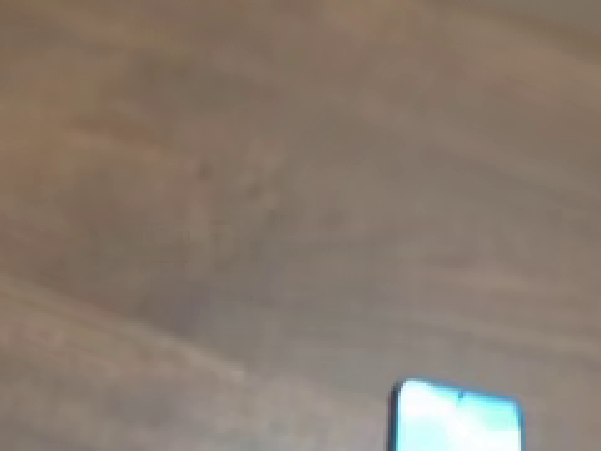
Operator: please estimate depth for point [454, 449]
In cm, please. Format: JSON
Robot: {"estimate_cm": 46}
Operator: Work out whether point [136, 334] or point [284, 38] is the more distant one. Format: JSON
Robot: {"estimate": "point [284, 38]"}
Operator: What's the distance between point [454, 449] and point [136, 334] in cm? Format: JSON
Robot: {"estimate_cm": 19}
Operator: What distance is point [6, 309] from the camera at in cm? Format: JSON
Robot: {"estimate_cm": 45}
